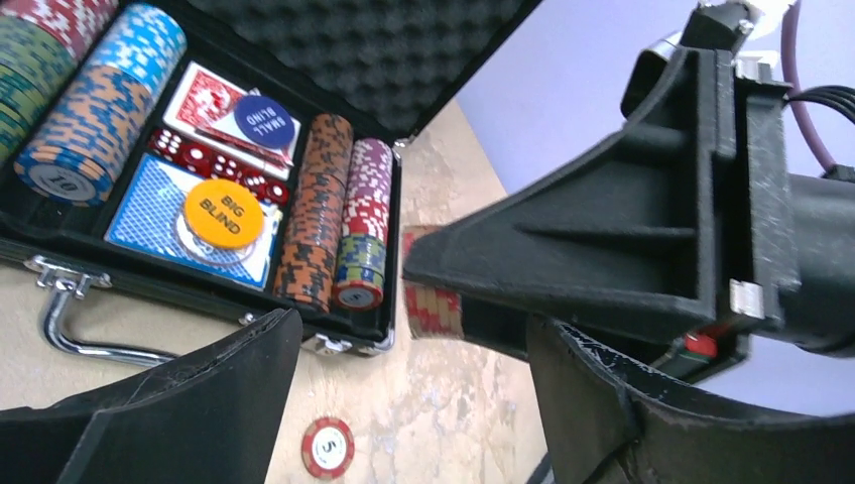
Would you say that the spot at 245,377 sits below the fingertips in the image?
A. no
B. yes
B.
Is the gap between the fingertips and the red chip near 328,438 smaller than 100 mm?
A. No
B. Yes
A.
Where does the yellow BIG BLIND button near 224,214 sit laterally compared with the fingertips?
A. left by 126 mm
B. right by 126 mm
A.
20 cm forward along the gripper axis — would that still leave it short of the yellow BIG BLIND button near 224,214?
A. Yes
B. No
B.
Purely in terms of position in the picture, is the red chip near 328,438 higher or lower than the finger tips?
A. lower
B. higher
A.
